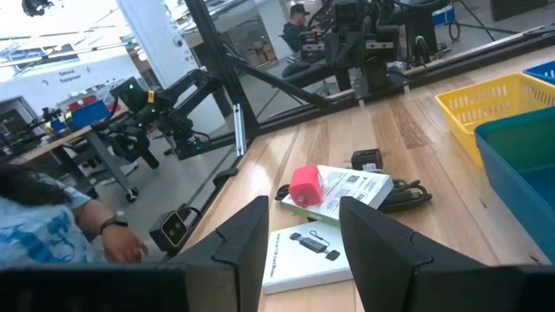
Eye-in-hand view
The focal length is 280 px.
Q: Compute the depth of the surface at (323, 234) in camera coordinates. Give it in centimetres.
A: Depth: 32.6 cm.
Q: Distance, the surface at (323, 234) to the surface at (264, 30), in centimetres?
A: About 438.4 cm apart.
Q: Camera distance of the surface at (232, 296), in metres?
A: Approximately 0.055 m.
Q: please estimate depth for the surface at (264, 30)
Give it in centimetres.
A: Maybe 421.9 cm.
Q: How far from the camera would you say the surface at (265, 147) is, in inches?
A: 27.7 in, roughly.
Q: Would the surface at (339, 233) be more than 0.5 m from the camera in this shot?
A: no
